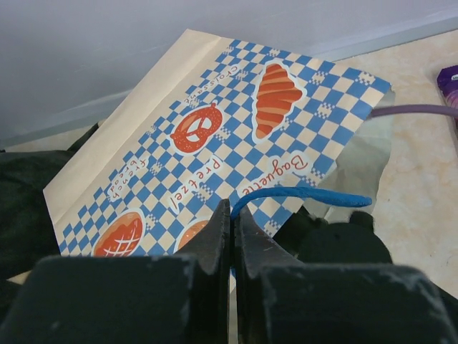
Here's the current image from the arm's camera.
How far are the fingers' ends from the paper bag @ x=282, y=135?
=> I estimate 104 millimeters.
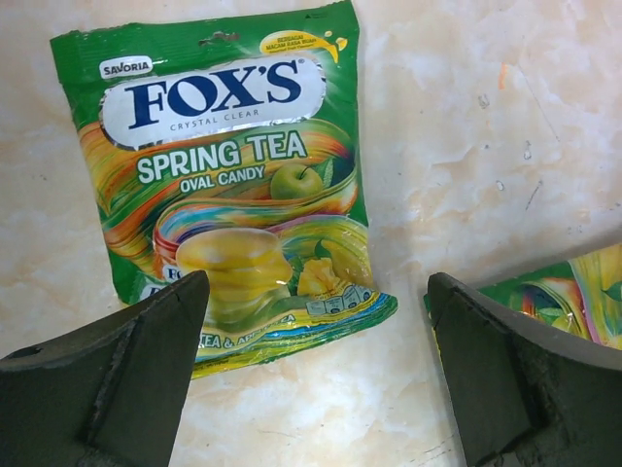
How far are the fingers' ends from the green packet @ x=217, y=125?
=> I estimate 78 millimeters.
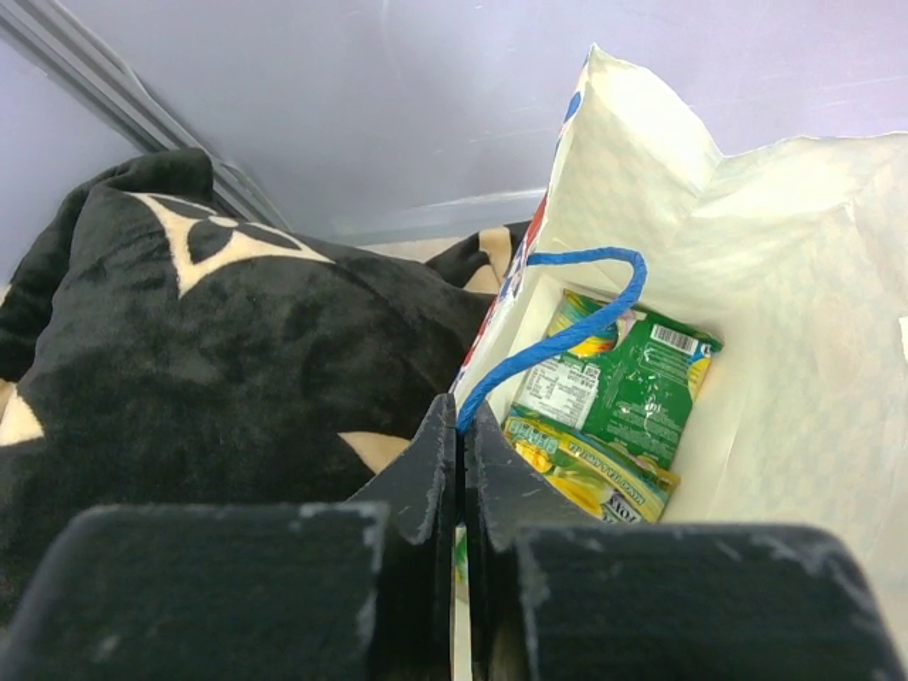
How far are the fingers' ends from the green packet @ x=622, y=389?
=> I estimate 319 millimeters.
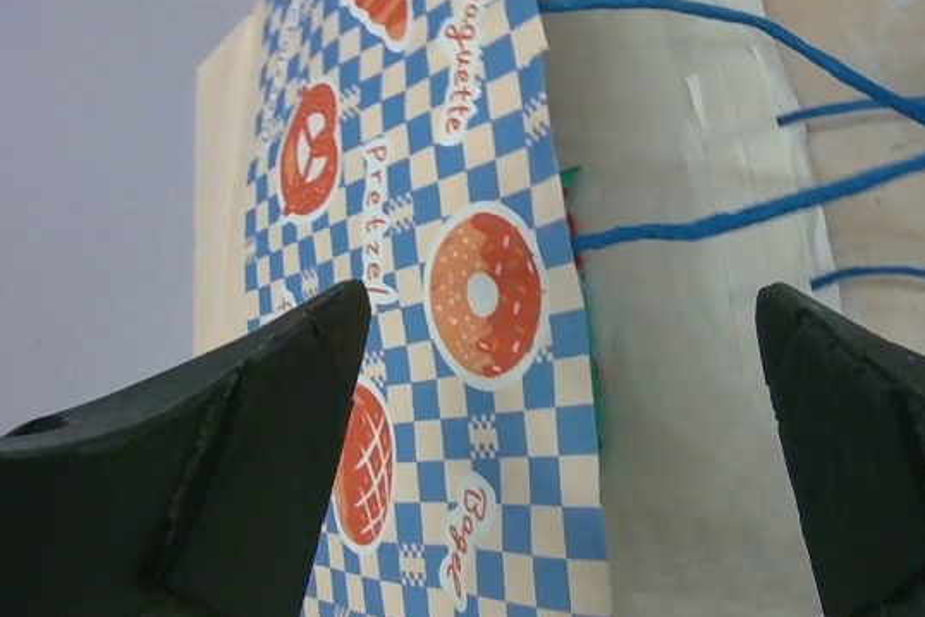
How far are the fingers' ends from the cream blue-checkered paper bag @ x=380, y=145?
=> I estimate 106 millimeters.
